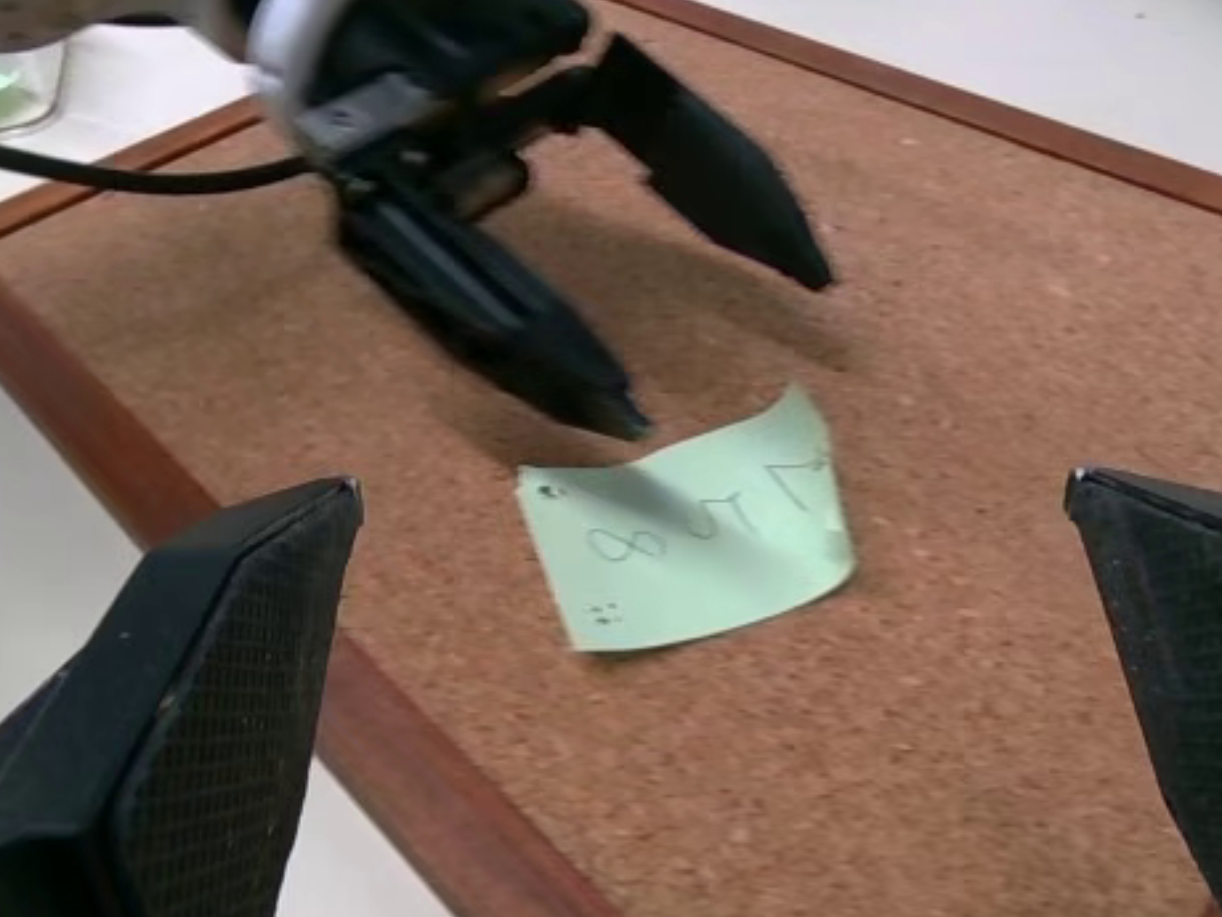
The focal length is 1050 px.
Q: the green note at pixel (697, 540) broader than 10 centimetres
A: No
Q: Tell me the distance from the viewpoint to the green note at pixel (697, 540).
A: 22.4 centimetres
